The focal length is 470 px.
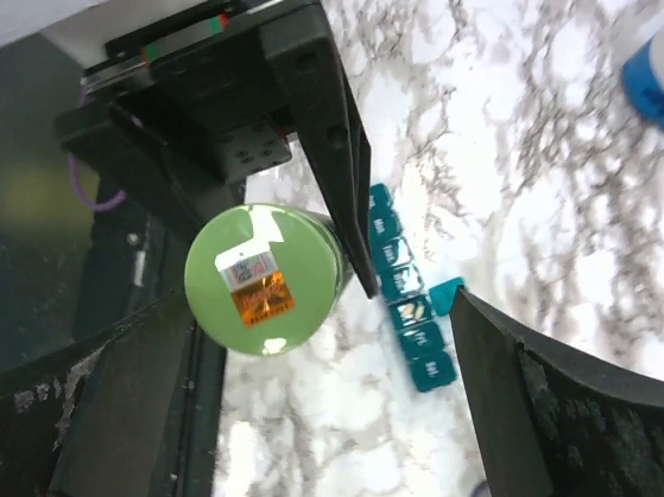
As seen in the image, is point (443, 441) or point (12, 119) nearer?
point (443, 441)

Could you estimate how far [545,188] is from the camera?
1.570 ft

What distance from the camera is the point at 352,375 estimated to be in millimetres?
446

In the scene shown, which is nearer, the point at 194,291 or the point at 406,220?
the point at 194,291

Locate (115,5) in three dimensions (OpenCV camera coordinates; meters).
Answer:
(-0.065, -0.074, 0.140)

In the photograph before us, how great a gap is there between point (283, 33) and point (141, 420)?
0.381 ft

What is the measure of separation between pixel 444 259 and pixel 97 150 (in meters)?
0.367

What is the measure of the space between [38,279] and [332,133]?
44.2 cm

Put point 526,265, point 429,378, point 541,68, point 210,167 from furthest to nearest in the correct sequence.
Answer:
point 541,68 → point 526,265 → point 429,378 → point 210,167

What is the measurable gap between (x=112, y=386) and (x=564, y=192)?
48.1 cm

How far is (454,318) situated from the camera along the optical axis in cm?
14.9

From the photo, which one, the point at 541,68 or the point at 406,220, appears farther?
the point at 541,68

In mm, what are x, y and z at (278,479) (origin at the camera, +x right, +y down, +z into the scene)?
(-49, 212, 428)

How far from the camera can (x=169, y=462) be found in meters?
0.440

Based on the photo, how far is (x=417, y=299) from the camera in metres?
0.437

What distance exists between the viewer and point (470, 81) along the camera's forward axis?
1.680ft

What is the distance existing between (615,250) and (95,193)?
54.4cm

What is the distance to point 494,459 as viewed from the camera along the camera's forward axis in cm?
11.3

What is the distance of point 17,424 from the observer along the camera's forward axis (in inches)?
2.78

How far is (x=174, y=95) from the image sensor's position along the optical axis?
0.163 m

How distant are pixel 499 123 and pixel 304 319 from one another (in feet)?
1.405

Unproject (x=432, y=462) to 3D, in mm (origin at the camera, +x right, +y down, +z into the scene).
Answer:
(92, 195, 424)

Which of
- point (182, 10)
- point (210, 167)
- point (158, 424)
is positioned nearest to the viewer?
point (158, 424)
